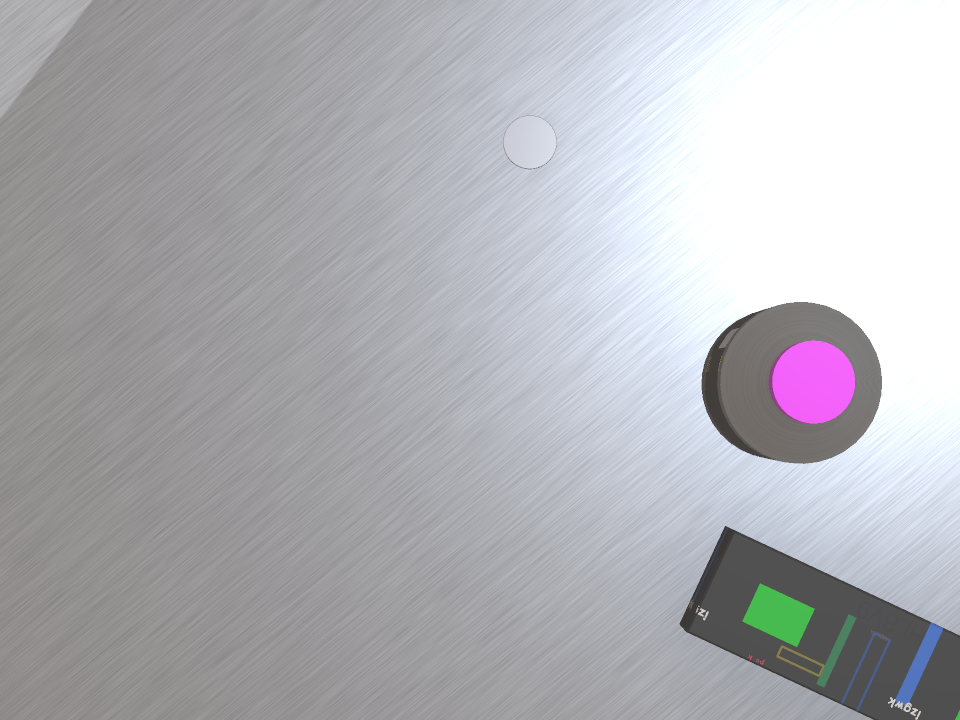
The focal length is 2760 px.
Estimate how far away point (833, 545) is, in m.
1.124
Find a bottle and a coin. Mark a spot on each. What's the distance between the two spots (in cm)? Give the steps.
Bottle: at (792, 383), depth ≈ 99.7 cm
Coin: at (529, 142), depth ≈ 112.4 cm
Difference across the image ≈ 13.4 cm
Depth difference = 112.4 - 99.7 = 12.7 cm
Distance = √(difference across the image² + depth difference²) = √(13.4² + 12.7²) = 18.5 cm
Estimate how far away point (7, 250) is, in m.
1.125
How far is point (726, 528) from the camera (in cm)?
111.3
